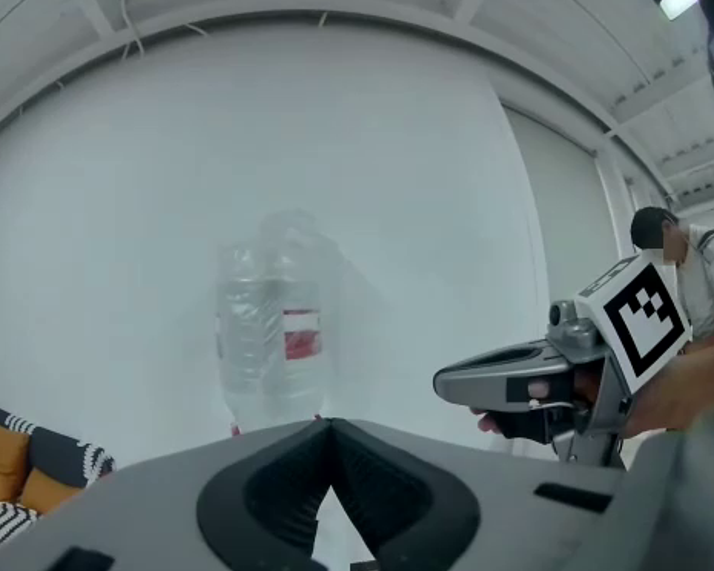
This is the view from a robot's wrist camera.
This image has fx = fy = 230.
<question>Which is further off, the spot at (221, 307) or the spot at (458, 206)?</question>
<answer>the spot at (458, 206)</answer>
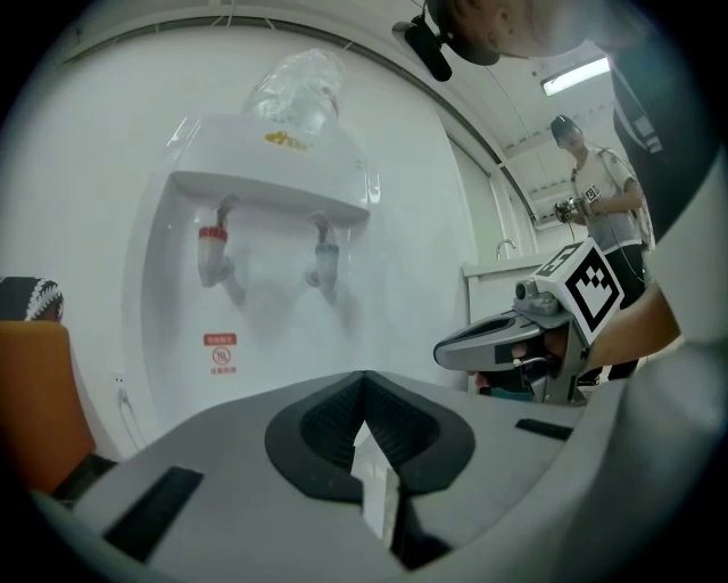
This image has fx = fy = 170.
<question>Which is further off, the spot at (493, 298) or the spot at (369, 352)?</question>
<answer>the spot at (493, 298)</answer>
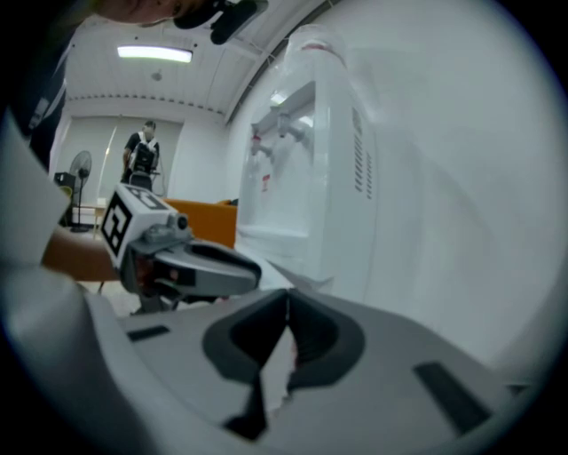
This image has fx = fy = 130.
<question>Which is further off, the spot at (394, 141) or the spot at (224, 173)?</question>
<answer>the spot at (224, 173)</answer>
